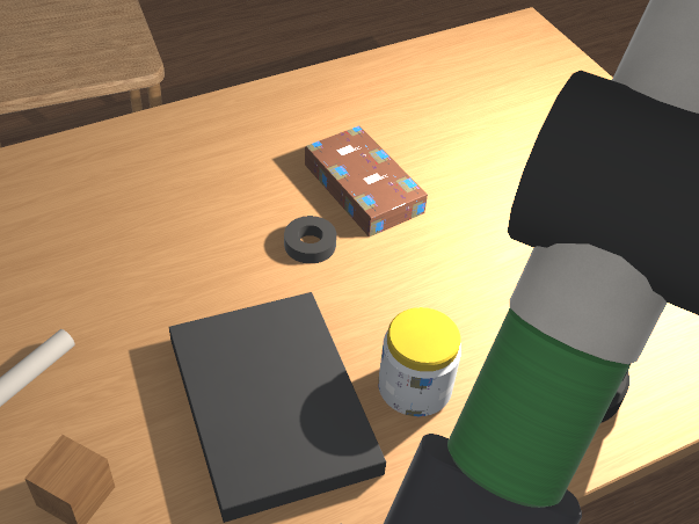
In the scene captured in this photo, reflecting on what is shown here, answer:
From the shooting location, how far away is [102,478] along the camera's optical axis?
2.868 feet

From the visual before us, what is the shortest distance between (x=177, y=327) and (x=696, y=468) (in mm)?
1271

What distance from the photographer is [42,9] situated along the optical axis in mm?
2039

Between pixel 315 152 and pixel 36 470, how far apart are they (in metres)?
0.562

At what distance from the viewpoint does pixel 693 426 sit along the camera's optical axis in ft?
3.267

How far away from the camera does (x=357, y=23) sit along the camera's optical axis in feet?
9.448

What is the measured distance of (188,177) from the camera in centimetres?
122.2

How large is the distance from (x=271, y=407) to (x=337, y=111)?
541mm

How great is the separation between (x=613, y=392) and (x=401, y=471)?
555 millimetres

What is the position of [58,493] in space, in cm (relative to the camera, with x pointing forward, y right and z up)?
(84.0, -27.4, -21.8)

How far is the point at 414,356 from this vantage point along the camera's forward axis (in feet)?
3.013

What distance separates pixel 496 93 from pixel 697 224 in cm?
105.3

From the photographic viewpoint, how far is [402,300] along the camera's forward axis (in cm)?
109.5

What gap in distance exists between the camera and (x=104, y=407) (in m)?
0.971

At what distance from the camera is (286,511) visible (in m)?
0.901

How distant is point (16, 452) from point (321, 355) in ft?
1.105

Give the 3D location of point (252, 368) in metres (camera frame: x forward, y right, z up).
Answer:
(0.982, -0.106, -0.116)

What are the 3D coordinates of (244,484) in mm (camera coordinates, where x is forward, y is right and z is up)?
(888, -104, -219)
